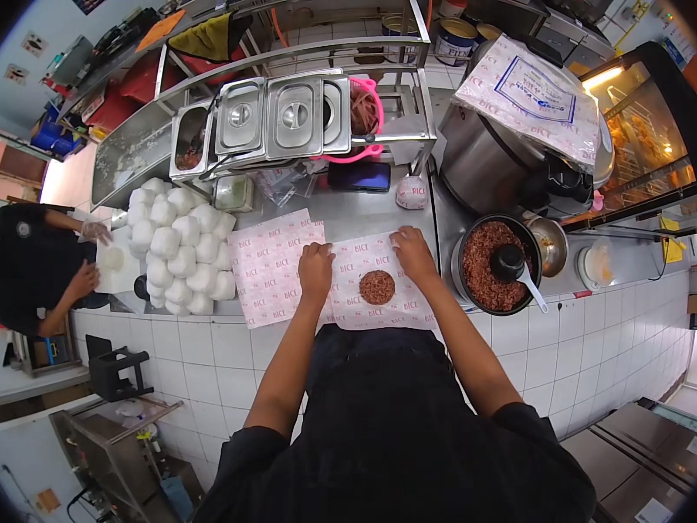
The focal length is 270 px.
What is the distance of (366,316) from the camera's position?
25.96 inches

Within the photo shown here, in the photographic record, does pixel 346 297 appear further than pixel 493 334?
No

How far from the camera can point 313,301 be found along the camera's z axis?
0.55 meters

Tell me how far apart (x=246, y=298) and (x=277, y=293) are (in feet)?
0.31

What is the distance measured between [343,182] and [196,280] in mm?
483

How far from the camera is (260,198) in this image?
2.489 ft

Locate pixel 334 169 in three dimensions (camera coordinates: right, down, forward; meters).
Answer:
(-0.041, -0.263, 0.738)

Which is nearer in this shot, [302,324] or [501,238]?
[302,324]

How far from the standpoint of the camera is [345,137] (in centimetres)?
46.1

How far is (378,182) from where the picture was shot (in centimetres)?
76.0

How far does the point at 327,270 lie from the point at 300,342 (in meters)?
0.19

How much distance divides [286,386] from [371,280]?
12.78 inches

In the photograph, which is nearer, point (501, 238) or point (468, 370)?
point (468, 370)

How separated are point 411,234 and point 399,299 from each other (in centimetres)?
17.6

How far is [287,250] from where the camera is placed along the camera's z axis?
0.70 meters

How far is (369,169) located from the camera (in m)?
0.77

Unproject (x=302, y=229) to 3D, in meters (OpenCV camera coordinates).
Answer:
(-0.122, -0.085, 0.706)

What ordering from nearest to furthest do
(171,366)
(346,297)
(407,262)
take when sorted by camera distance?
1. (407,262)
2. (346,297)
3. (171,366)

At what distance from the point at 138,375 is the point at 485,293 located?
2377 mm

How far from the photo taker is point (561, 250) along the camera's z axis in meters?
0.61

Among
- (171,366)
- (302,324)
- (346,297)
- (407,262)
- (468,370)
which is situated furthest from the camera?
(171,366)

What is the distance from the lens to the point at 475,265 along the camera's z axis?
569 mm

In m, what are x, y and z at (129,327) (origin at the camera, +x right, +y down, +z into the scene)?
(-1.820, 0.533, 1.607)
